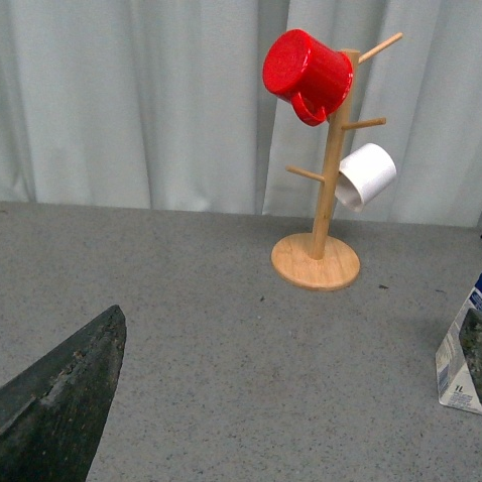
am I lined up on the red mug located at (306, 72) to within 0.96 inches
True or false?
False.
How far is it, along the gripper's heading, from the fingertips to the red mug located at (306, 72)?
Roughly 13 inches.
